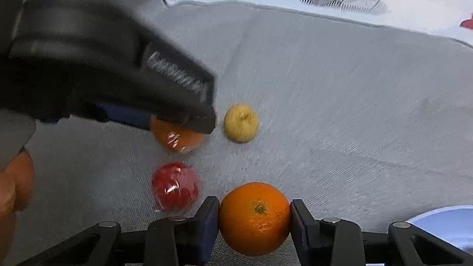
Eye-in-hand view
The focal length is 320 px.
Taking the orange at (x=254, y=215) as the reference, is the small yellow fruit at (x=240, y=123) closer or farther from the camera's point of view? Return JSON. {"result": "farther"}
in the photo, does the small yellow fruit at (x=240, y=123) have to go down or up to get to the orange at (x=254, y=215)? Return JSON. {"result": "down"}
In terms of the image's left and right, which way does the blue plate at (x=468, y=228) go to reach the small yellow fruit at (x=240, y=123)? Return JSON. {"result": "left"}
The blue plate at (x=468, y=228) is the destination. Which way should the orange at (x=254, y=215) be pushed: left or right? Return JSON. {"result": "right"}
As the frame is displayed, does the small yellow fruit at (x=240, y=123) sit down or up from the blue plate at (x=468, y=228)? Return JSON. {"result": "up"}
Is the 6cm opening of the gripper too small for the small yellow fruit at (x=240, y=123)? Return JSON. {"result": false}
